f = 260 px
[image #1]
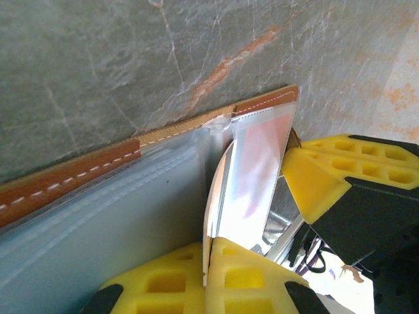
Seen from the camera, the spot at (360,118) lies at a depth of sixteen inches.
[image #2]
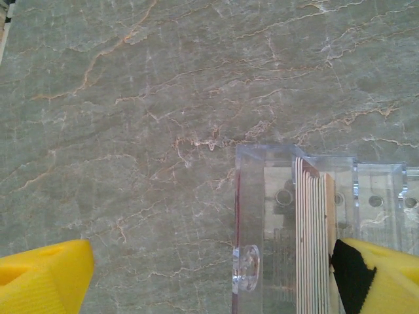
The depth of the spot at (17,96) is twelve inches.
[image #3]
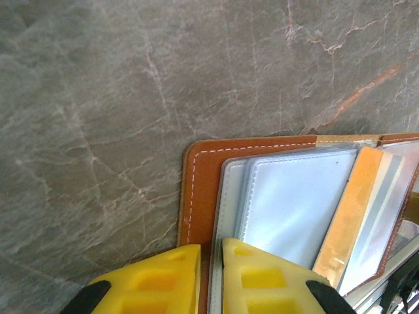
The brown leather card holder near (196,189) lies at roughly three inches from the camera.
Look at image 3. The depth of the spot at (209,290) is four inches.
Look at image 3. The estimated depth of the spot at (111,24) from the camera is two inches.
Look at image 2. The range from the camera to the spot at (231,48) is nine inches.
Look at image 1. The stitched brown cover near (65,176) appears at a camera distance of two inches.
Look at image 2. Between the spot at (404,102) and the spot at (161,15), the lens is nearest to the spot at (404,102).
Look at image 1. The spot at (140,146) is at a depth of three inches.
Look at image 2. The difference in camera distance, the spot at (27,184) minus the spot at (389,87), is four inches.
